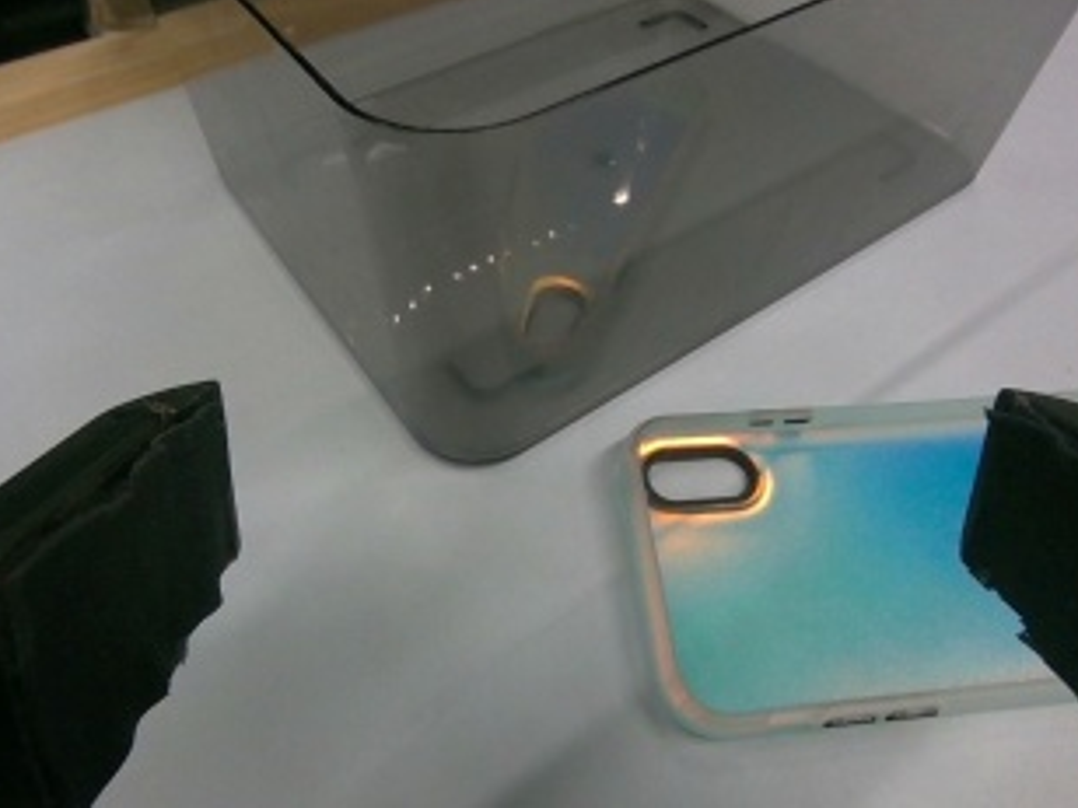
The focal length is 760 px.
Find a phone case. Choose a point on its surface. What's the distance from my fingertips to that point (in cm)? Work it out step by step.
Where the fingertips would meet: pixel (597, 432), depth ≈ 11.2 cm
Phone case: pixel (824, 620), depth ≈ 16.8 cm
Ahead = object depth - fingertip depth = 16.8 - 11.2 = 5.6 cm
Right of the fingertips ≈ 5.6 cm
Down from the fingertips ≈ 4.5 cm
Distance = √(ahead² + right² + down²) = √(5.6² + 5.6² + 4.5²) = 9.1 cm
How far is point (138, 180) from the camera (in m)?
0.258
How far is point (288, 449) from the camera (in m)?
0.193
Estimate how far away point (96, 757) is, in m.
0.064
